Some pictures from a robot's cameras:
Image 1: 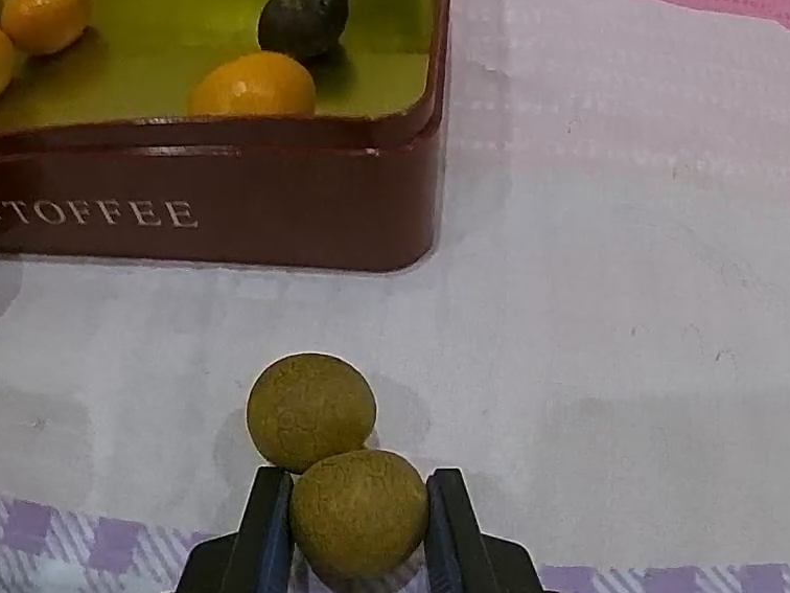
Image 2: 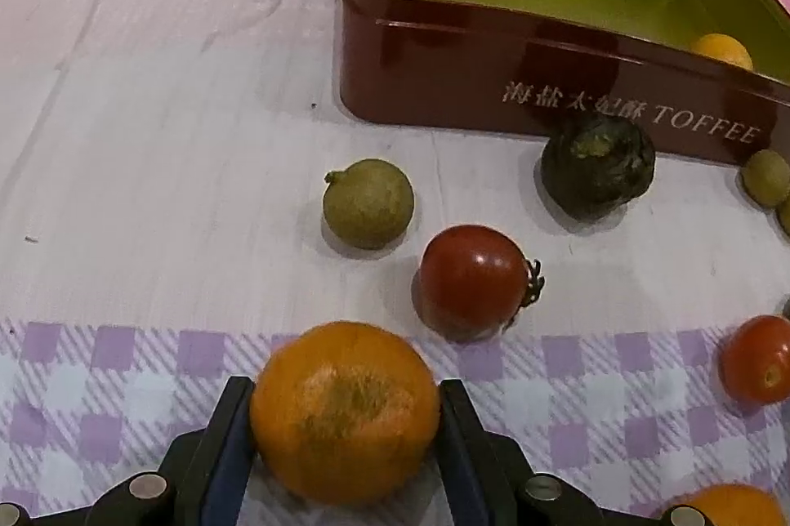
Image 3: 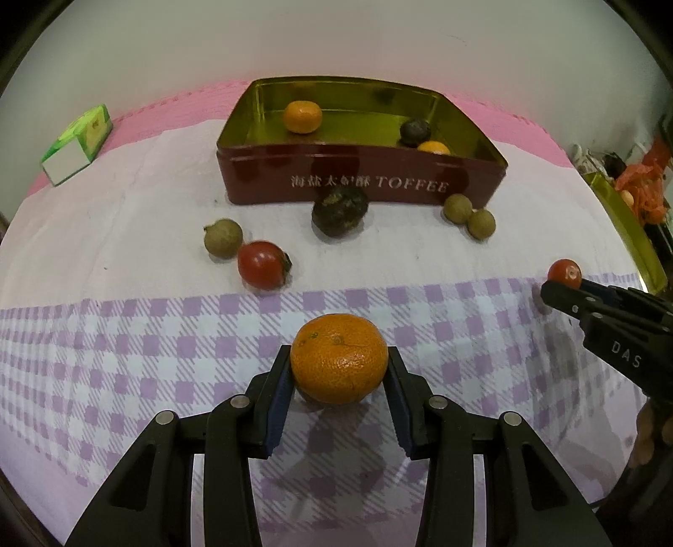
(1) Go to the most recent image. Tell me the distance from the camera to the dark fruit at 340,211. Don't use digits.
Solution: fifteen centimetres
